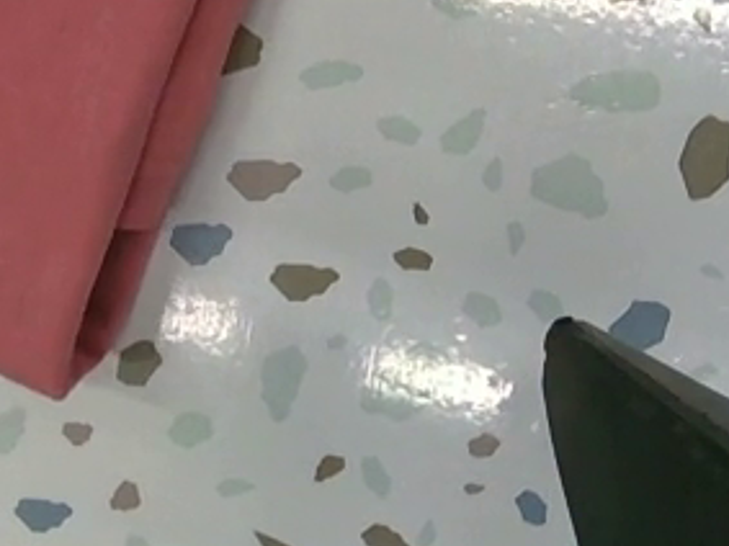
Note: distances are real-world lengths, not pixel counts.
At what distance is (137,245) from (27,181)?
36mm

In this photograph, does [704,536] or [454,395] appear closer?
[704,536]

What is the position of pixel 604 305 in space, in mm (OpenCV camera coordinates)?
(61, 8, 269)

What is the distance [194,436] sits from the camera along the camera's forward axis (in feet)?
0.976

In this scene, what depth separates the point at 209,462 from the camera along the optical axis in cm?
29.7

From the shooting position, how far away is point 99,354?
11.40 inches

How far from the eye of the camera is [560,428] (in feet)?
0.483

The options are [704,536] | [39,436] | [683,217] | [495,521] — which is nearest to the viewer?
[704,536]

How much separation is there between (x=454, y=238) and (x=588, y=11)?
0.220ft

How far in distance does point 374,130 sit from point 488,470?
0.097 m

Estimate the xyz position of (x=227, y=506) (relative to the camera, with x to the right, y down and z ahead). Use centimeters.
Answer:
(-4.0, 6.8, 29.8)

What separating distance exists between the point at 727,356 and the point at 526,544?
2.85 inches

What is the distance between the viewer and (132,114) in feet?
0.857

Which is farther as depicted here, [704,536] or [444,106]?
[444,106]

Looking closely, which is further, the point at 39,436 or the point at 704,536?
the point at 39,436

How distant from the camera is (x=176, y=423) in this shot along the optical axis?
0.298m

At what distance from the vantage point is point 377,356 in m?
0.283

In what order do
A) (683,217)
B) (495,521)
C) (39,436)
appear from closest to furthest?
(683,217), (495,521), (39,436)

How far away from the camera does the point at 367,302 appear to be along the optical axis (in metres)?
0.281

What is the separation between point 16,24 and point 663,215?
17.8 centimetres

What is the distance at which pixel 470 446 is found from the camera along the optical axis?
281 mm

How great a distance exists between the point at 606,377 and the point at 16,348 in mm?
195

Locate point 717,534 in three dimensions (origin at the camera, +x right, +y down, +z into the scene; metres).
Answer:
(0.033, 0.024, 0.099)
